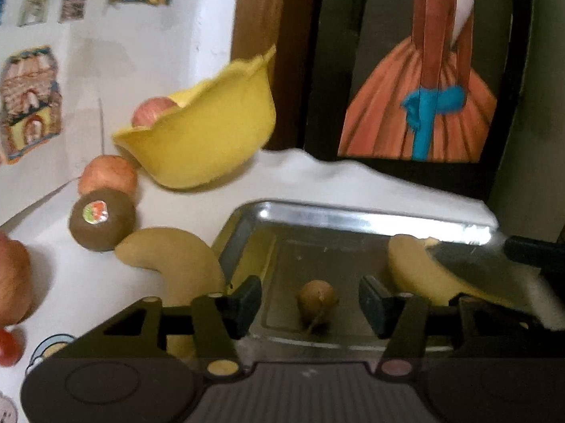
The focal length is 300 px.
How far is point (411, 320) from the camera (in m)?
0.082
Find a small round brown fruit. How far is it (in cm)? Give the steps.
Pixel: (317, 300)
Edge pixels: (298, 307), (337, 296)
Size in pixels = sqrt((337 - 298)^2 + (307 - 296)^2) = 41 px
Physical size ≈ 2.7 cm
Distance = focal length * physical size / size in pixels = 300 * 2.7 / 41 = 19.8 cm
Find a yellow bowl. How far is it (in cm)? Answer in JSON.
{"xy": [226, 118], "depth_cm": 26.1}
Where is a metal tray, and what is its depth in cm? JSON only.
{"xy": [288, 244], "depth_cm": 27.0}
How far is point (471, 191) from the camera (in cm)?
104.8
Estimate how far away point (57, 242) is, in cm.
20.9
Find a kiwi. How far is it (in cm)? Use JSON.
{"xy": [104, 215], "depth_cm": 19.8}
